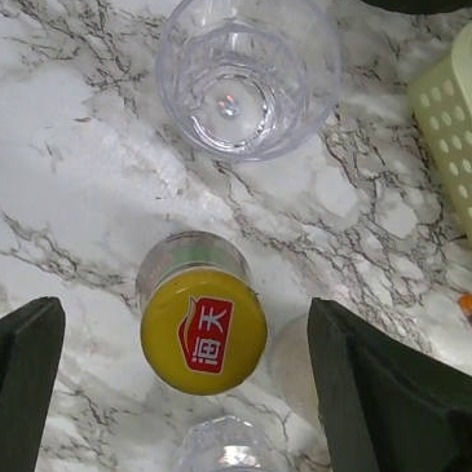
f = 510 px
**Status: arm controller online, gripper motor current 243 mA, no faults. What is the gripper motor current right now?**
The gripper motor current is 243 mA.

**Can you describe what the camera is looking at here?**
The camera looks down on a white marble-patterned surface with grey veining. A clear container with a yellow lid sits between two dark gripper fingers, with an empty clear cup above it and another clear object at the bottom edge. Part of a light green basket with holes shows at the right.

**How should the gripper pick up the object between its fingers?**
Close the fingers gently around its sides and keep it upright as you lift, taking care not to bump the things nearby.

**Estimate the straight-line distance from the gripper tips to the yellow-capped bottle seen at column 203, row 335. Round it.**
I estimate 0.02 meters.

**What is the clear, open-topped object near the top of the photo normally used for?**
Holding drinks

